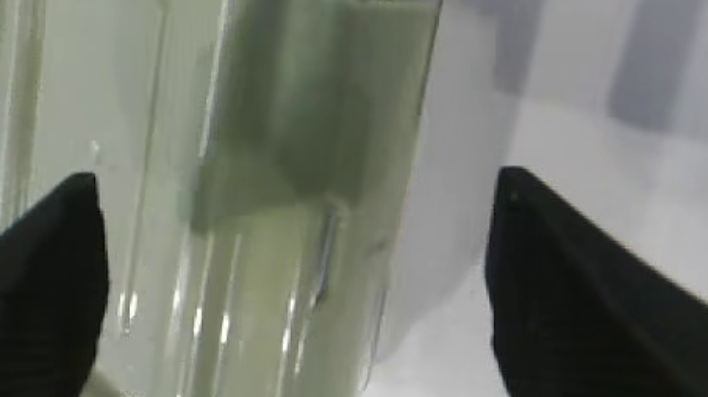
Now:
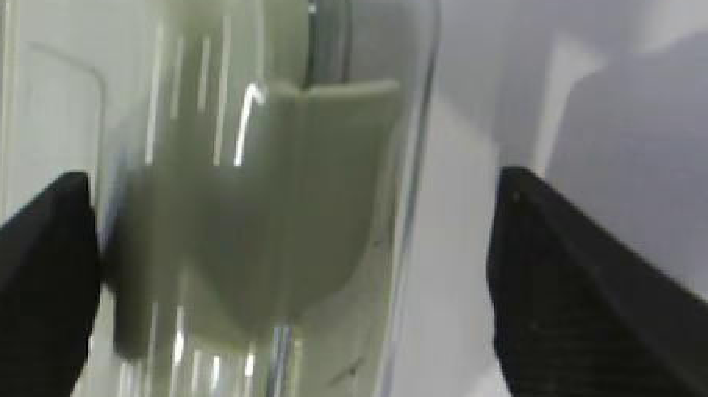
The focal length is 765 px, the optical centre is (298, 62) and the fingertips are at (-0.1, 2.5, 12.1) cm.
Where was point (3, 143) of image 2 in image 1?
[46, 65]
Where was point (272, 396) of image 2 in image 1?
[321, 262]
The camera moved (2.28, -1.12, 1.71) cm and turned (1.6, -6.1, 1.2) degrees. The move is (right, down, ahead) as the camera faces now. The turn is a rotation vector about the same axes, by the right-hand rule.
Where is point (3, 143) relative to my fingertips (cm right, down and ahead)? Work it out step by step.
Match in image 1: (46, 65)
Lens distortion: small
Without the rotation = (46, 65) rotated by (-1.6, 6.1, -1.2) degrees = (134, 90)
Disparity in x = 134 − 3 = 131 px
Pixels from centre = 134 − 298 = -164 px
Depth = (focal length × move right − pixels from centre × move ahead) ÷ disparity = (765 × 2.28 − (-164) × 1.71) ÷ 131 = (1744.2 − (-280.44)) ÷ 131 = 2024.64 ÷ 131 = 15.5 cm
Right of the camera = (x − centre x) × depth ÷ focal length = (3 − 298) × 15.5 ÷ 765 = -6.0 cm
Down from the camera = (y − centre y) × depth ÷ focal length = (143 − 62) × 15.5 ÷ 765 = 1.6 cm
From the fingertips = (right, down, depth) − fingertips = (-6.0, 1.6, 15.5) − (-0.1, 2.5, 12.1) = (-5.9, -0.9, 3.4) cm
Between the fingers? no
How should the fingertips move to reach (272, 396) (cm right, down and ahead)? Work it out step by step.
Match in image 1: (321, 262)
Lens distortion: small
Without the rotation = (321, 262) rotated by (-1.6, 6.1, -1.2) degrees = (408, 286)
Disparity in x = 408 − 272 = 136 px
Pixels from centre = 408 − 298 = 110 px
Depth = (focal length × move right − pixels from centre × move ahead) ÷ disparity = (765 × 2.28 − 110 × 1.71) ÷ 136 = (1744.2 − 188.1) ÷ 136 = 1556.1 ÷ 136 = 11.4 cm
Right of the camera = (x − centre x) × depth ÷ focal length = (272 − 298) × 11.4 ÷ 765 = -0.4 cm
Down from the camera = (y − centre y) × depth ÷ focal length = (396 − 62) × 11.4 ÷ 765 = 5.0 cm
From the fingertips = (right, down, depth) − fingertips = (-0.4, 5.0, 11.4) − (-0.1, 2.5, 12.1) = (-0.3, 2.5, -0.7) cm
Between the fingers? no
